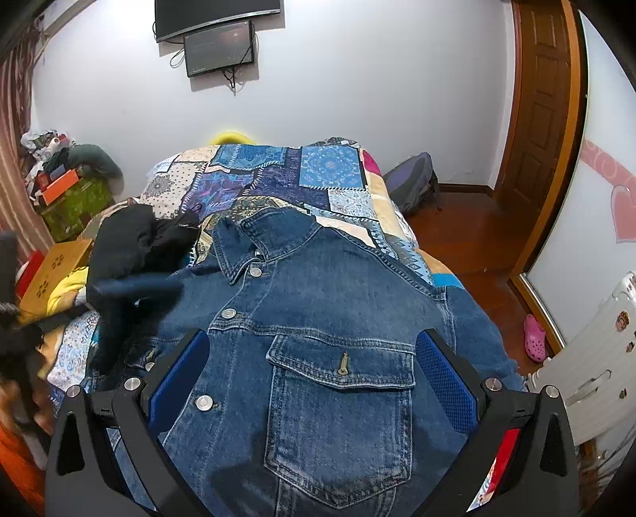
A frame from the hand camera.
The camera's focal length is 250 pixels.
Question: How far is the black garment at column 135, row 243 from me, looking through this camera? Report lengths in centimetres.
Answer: Roughly 39.9 cm.

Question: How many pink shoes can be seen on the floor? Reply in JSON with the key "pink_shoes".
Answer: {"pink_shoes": 1}

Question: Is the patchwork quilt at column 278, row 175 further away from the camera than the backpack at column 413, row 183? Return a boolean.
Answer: False

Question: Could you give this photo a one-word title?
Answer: Bedroom

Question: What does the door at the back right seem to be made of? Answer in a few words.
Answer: Brown wood

